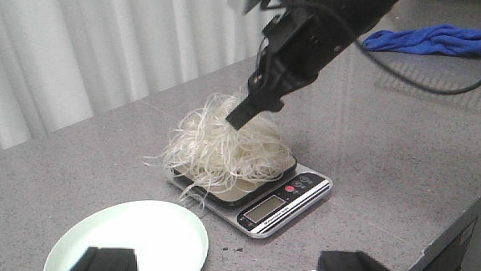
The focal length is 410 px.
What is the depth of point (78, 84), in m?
0.78
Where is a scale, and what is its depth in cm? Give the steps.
Location: (260, 208)
Endpoints: (219, 215), (331, 182)
Span in pixels = sqrt((331 - 219)**2 + (215 - 182)**2) = 117 px
Real span ~ 15.3 cm
Distance from the camera = focal length * real span / span in pixels = 410 * 15.3 / 117 = 53.6 cm
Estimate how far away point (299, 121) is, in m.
0.72
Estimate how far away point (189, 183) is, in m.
0.54
